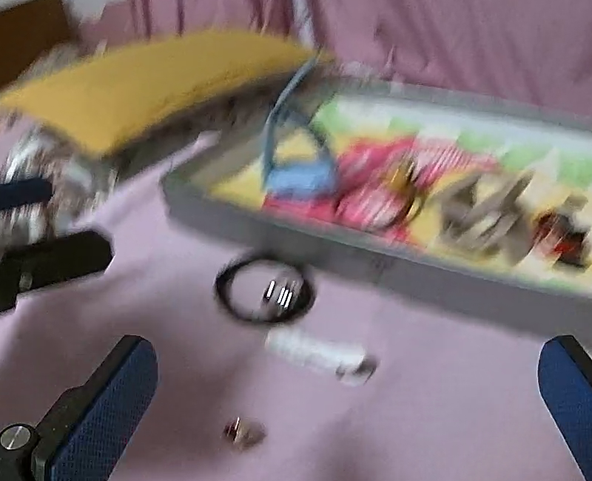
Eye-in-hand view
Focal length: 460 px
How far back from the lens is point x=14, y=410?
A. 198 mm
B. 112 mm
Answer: A
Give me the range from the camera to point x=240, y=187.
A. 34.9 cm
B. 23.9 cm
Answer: A
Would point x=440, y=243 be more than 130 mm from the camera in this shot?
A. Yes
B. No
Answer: A
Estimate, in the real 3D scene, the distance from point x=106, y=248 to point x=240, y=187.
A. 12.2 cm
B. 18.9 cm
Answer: B
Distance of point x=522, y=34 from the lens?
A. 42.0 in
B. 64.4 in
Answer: A
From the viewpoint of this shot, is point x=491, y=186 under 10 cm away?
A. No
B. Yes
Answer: A
